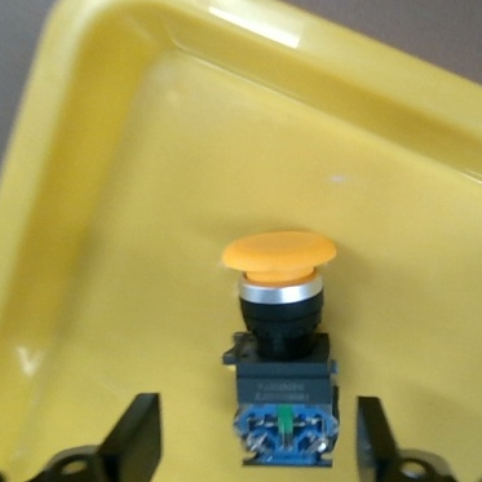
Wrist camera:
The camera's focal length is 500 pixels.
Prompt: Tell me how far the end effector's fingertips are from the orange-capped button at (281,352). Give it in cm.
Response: 2.3 centimeters

